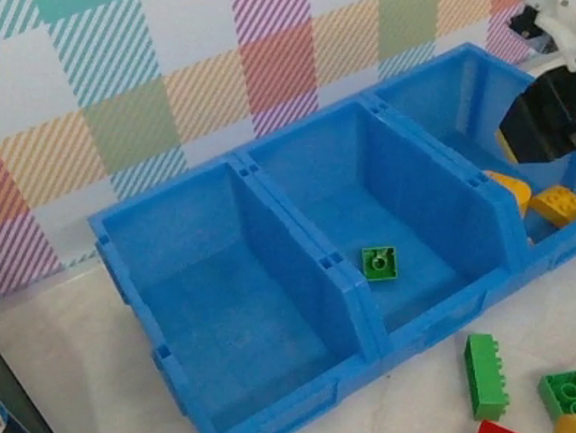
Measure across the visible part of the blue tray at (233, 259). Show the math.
Actual size ~ 24.8 cm
Edge pixels: (323, 111), (438, 340)
Size in the image = sqrt((438 - 323)**2 + (340 - 111)**2) = 256 px
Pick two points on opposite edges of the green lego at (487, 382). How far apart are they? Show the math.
Actual size ~ 6.8 cm
Edge pixels: (480, 335), (493, 420)
Size in the image = sqrt((493 - 480)**2 + (420 - 335)**2) = 86 px
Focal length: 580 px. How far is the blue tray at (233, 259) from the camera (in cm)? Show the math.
Distance from the camera = focal length * actual size / size in the image = 580 * 24.8 / 256 = 56.2 cm
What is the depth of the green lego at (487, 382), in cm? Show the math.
Distance from the camera = focal length * actual size / size in the image = 580 * 6.8 / 86 = 45.9 cm
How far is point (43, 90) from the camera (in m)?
0.531
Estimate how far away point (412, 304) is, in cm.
54.7
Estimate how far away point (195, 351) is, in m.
0.546
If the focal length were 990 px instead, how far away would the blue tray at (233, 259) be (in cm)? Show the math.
Distance from the camera = focal length * actual size / size in the image = 990 * 24.8 / 256 = 95.9 cm
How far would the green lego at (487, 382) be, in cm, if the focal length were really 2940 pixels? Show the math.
Distance from the camera = focal length * actual size / size in the image = 2940 * 6.8 / 86 = 232.5 cm
